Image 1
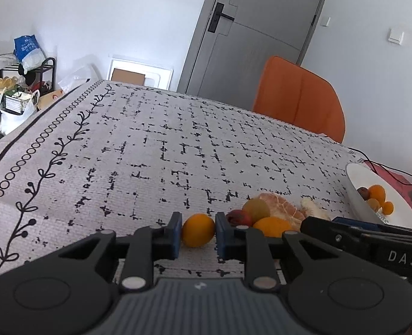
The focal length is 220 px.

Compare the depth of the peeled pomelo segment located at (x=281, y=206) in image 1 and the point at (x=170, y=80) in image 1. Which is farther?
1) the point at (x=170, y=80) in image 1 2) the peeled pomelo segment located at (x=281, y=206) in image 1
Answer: 1)
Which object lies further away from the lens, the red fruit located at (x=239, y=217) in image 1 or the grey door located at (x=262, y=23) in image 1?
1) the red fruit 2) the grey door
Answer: 2)
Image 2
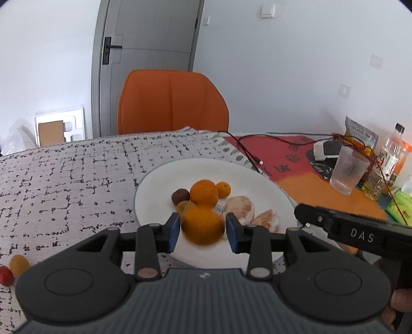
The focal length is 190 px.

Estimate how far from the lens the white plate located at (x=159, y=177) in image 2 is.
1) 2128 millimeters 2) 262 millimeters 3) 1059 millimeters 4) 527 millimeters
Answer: 2)
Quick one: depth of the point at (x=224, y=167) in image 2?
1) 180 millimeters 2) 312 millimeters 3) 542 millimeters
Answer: 2)
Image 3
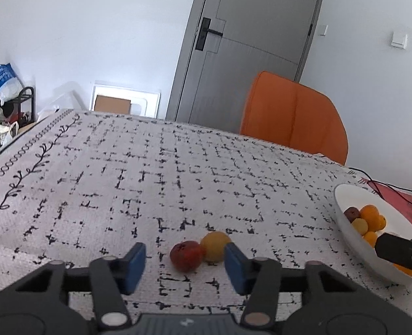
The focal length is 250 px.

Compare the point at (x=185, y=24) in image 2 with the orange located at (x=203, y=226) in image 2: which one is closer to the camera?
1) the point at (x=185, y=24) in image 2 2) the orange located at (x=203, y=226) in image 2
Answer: 2)
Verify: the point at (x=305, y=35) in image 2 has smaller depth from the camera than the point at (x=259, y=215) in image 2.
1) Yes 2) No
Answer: 2)
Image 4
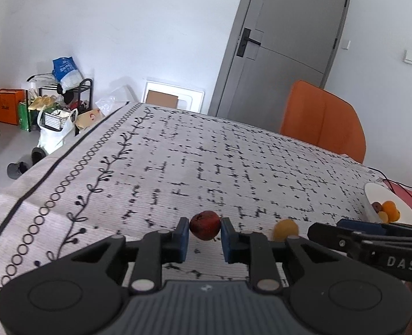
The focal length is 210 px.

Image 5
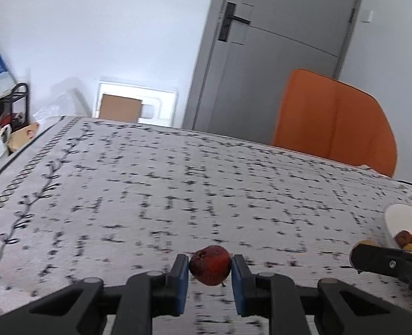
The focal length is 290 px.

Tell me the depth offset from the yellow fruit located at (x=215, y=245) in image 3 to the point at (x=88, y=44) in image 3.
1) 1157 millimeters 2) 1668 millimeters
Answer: 1)
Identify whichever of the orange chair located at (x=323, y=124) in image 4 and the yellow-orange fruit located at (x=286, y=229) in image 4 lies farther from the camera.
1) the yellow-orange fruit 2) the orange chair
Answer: 2)
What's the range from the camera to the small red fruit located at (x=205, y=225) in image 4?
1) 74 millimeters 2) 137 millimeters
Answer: 2)
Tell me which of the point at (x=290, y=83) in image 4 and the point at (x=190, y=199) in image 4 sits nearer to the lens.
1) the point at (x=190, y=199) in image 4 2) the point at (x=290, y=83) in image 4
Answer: 1)
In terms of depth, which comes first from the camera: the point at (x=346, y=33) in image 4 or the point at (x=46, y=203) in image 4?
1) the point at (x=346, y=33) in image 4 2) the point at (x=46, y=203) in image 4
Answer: 2)
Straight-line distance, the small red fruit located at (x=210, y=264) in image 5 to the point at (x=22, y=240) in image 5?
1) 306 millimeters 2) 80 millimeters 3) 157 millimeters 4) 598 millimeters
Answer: 3)
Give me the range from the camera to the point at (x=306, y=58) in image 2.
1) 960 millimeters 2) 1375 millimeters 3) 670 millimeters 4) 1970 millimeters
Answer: 3)
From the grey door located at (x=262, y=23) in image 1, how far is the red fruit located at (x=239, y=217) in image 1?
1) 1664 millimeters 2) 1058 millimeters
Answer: 1)
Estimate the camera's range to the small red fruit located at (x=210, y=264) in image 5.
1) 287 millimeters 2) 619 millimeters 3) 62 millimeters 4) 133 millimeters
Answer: 4)
